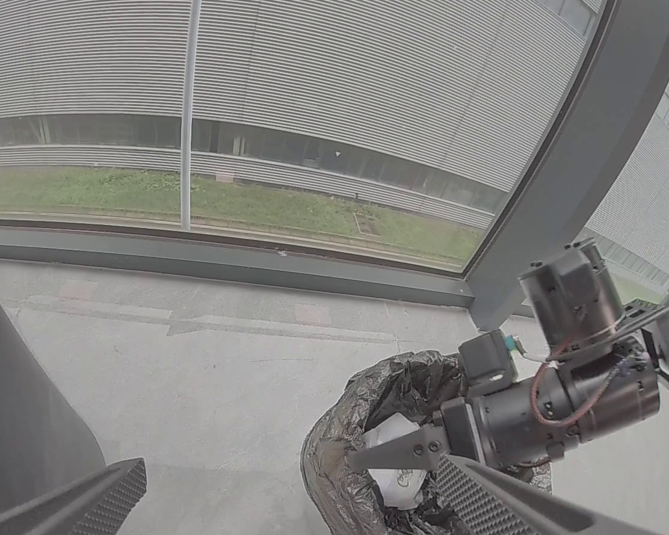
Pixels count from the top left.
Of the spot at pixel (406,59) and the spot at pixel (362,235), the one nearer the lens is the spot at pixel (406,59).
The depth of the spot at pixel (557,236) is 60.5 cm.
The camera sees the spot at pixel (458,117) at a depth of 59.1 cm.
